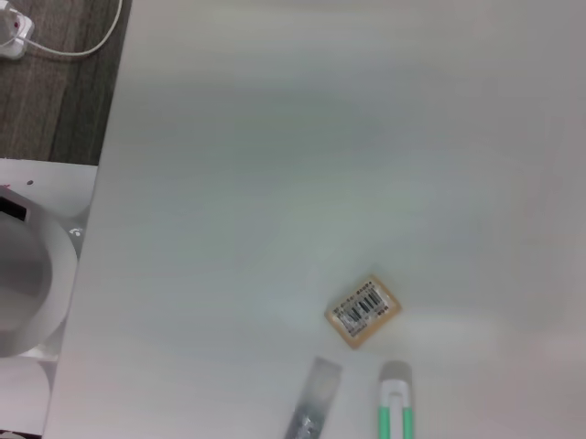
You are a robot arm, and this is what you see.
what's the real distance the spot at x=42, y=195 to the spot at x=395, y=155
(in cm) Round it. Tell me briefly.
About 72 centimetres, straight-line.
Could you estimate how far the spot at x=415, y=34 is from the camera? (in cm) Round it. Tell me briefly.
31 centimetres or so.
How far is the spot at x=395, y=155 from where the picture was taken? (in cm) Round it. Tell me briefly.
30 centimetres from the camera.
